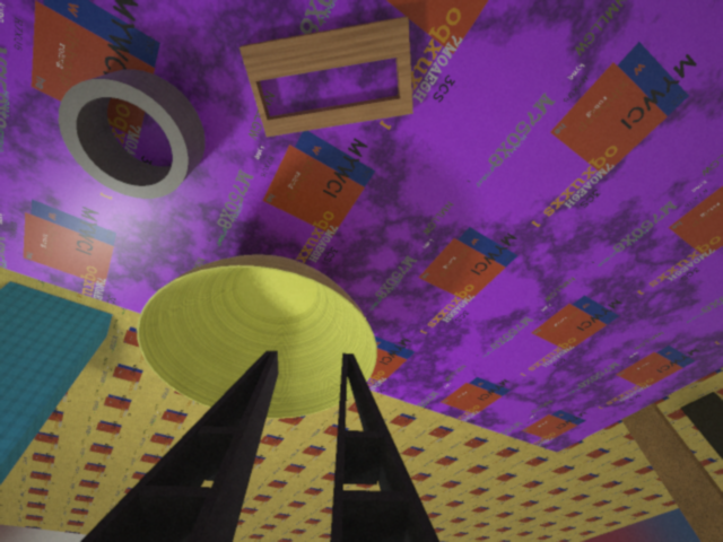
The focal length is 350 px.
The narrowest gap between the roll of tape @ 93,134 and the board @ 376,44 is 6.1 centimetres.
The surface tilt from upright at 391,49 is 90 deg.
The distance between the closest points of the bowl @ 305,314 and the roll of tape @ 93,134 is 7.3 centimetres.
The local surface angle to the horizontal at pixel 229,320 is 50 deg.
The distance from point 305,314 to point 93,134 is 30.4 centimetres.
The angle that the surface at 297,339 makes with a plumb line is 40 deg.
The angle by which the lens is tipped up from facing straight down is 38 deg.
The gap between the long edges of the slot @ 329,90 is 3.3 centimetres.
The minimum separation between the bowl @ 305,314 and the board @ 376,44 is 11.4 centimetres.
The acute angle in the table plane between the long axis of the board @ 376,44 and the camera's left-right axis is 8 deg.
